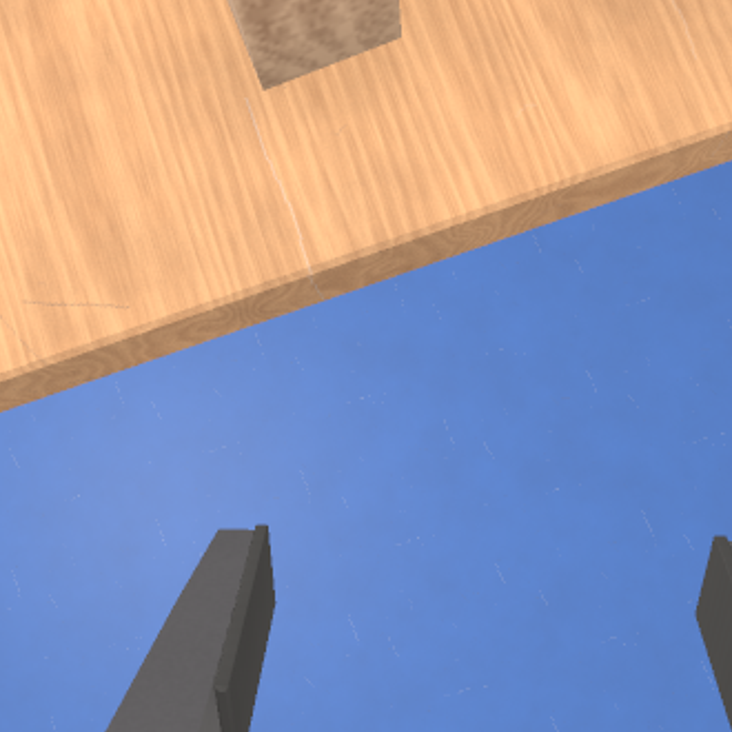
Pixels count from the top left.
Q1. How far does point x=655, y=440 lie from the point of view of this shot in cm? A rough figure will do. Digits only.
A1. 111

Q2. Length of the straight line joining point x=537, y=158 and point x=655, y=440 in cm? A rough figure will do. Digits only.
A2. 85

Q3. What distance is point x=65, y=644 from the camera at in cm? A rough figure will do. Digits only.
A3. 110

Q4. How far is point x=107, y=659 away from point x=103, y=606 in cm? A rough figure will do. Digits only.
A4. 6

